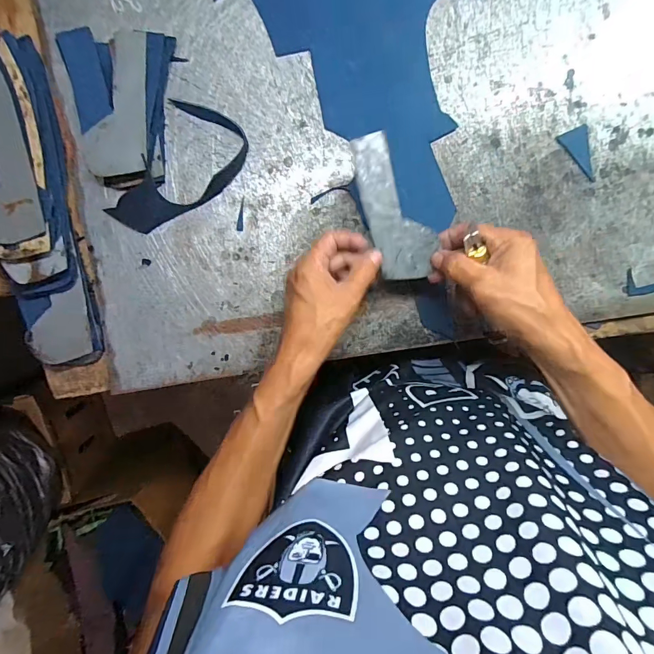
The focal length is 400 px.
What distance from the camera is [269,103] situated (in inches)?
16.03

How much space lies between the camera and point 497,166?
1.350 feet

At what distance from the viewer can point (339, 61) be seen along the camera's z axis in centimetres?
40.0

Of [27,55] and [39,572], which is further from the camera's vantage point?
[39,572]

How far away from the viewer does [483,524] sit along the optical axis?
0.24m

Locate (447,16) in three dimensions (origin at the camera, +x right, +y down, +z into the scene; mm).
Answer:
(118, -305, 391)

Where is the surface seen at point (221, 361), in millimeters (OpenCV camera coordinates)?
(-117, 38, 440)

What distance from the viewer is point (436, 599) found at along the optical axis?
0.668ft

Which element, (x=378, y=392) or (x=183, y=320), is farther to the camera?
(x=183, y=320)

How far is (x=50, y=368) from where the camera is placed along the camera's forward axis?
1.429 ft

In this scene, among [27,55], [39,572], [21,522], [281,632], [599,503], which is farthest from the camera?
[39,572]

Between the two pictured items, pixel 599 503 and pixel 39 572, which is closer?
pixel 599 503

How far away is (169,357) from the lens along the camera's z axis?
1.435 feet

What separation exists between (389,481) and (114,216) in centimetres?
37.1

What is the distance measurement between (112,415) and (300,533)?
1326mm

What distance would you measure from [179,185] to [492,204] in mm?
328

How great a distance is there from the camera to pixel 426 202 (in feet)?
1.35

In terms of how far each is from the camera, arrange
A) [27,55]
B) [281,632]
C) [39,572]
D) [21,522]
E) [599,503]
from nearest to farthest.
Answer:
[281,632] < [599,503] < [27,55] < [21,522] < [39,572]

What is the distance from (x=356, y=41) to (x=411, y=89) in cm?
7.2

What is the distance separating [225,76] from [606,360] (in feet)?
1.42

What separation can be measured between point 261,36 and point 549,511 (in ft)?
1.54

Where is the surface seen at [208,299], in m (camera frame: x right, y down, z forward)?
(-0.129, -0.029, 0.433)

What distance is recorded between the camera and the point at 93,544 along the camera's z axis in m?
1.24
